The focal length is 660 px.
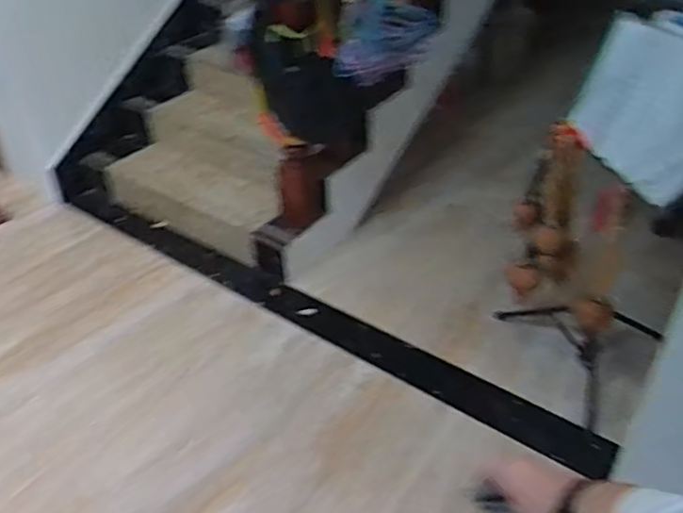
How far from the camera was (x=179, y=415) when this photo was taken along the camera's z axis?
6.283 ft

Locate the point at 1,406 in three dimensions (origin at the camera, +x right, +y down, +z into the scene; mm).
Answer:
(-1002, 443, 1952)

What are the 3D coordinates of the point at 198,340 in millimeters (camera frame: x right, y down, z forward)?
(-457, 269, 2116)

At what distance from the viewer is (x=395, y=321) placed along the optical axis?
2140mm

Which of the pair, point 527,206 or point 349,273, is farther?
point 349,273

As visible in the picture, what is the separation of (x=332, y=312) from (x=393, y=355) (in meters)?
0.295

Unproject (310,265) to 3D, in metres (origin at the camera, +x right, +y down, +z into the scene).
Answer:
(-0.106, 0.031, 2.266)

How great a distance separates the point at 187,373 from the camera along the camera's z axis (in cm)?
202.4

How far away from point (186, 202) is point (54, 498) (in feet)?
4.088

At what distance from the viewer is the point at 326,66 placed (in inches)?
79.35

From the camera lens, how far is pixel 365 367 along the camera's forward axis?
1974 mm

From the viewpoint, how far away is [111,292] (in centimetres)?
245.6

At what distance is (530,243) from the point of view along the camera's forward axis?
5.923 feet

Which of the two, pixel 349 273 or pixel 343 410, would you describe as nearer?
pixel 343 410

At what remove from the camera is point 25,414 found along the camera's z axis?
1933 millimetres

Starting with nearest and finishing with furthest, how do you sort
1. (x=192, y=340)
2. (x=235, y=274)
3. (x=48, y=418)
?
1. (x=48, y=418)
2. (x=192, y=340)
3. (x=235, y=274)

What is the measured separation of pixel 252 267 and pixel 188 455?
736mm

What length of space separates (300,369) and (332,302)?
12.44 inches

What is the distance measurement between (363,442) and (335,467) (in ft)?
0.322

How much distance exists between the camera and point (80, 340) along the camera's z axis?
86.92 inches

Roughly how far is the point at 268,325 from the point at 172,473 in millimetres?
546

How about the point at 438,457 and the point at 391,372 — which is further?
the point at 391,372

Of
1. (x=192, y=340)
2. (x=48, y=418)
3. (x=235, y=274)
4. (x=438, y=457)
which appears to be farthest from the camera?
(x=235, y=274)
